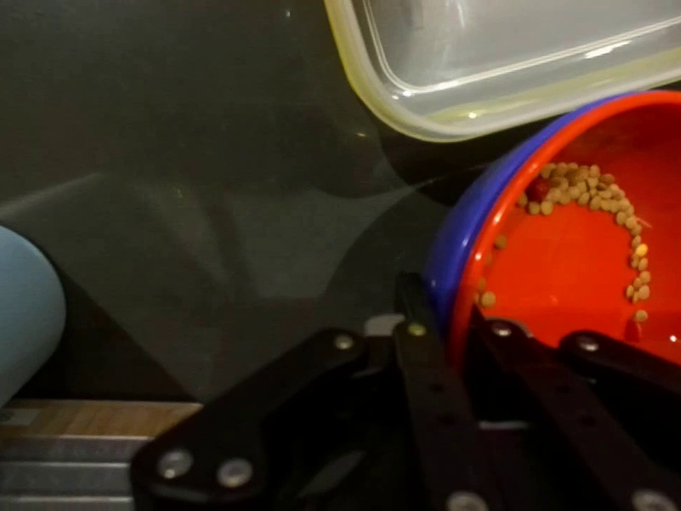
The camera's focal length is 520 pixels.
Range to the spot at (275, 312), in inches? 9.1 in
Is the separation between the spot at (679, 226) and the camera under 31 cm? Yes
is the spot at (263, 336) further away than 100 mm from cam Yes
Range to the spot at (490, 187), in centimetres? 14.5 cm
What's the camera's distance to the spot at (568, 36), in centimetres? 21.6 cm
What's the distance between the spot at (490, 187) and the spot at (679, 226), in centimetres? 10.4 cm
